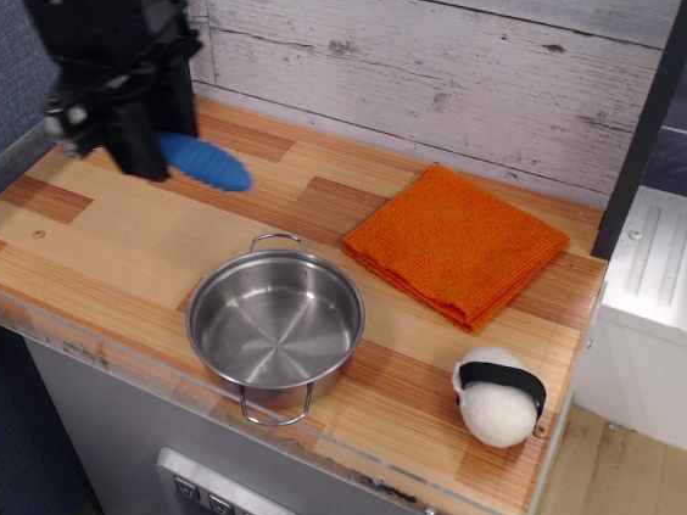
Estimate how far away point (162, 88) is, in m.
0.371
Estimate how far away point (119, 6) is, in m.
0.327
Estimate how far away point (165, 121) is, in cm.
38.9
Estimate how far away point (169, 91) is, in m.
0.370
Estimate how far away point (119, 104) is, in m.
0.341
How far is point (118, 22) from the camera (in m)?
0.329
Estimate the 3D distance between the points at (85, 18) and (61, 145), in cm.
5.7
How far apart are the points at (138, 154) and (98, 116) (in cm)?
2.6
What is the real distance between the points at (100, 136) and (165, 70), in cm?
4.8
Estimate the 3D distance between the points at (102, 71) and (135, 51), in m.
0.018
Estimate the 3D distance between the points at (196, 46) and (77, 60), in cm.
6.7
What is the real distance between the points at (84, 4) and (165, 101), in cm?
7.6
